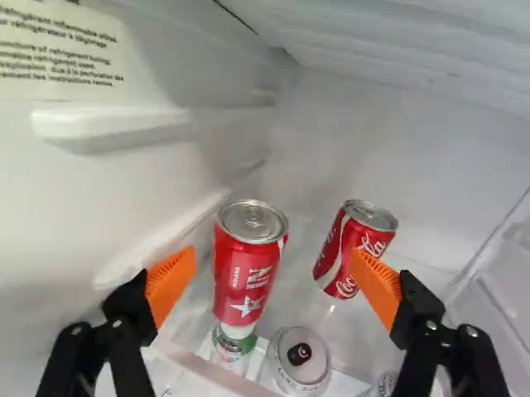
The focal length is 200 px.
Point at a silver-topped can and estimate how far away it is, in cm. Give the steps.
Pixel: (300, 361)
Edges: (266, 353), (331, 370)
Span in pixels = sqrt((331 - 266)**2 + (370 - 353)**2) = 67 px
Physical span ~ 6.3 cm
Distance from the camera = focal length * physical span / span in pixels = 200 * 6.3 / 67 = 18.8 cm
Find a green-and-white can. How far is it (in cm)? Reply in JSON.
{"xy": [233, 346], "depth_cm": 21.5}
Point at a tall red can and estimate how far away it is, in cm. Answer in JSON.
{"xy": [243, 276], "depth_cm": 14.2}
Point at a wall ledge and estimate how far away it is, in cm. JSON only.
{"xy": [112, 123], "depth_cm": 8.7}
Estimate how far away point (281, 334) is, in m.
0.198
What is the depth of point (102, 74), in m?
0.079
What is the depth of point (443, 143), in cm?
26.2
